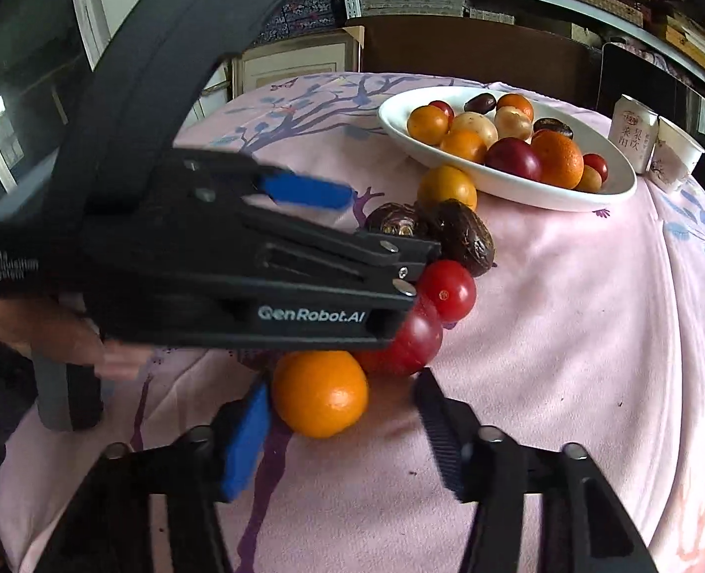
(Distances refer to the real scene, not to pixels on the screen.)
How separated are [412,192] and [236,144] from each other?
23.6cm

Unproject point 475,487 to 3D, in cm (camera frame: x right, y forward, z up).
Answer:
(3.3, 6.3, -5.2)

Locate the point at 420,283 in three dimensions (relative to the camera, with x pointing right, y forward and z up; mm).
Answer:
(29, 129, 1)

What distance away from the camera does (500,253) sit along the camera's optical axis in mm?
170

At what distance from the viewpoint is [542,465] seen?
0.204 feet

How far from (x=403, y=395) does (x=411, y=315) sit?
37mm

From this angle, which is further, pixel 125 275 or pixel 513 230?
pixel 513 230

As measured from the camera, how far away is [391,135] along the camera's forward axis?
21.7 cm

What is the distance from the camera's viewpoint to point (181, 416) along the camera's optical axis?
122 mm

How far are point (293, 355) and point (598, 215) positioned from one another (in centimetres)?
25.3

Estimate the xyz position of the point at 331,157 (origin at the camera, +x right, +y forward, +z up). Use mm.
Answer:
(-18, 260, 117)

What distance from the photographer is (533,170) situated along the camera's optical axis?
166 millimetres

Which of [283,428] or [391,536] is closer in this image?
[391,536]

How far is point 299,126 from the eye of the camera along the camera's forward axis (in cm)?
33.1

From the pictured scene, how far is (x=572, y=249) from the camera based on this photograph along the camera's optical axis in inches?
6.52

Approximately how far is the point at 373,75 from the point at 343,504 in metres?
0.599

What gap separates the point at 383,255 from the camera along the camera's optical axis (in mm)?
90

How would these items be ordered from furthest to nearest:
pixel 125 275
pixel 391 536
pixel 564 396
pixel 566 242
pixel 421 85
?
1. pixel 421 85
2. pixel 566 242
3. pixel 564 396
4. pixel 391 536
5. pixel 125 275

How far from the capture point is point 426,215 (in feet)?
0.525

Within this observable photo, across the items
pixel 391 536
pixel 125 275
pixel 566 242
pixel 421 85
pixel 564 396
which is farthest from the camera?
pixel 421 85

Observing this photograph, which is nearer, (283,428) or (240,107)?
(283,428)

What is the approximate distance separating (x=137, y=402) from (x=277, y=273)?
13.5cm
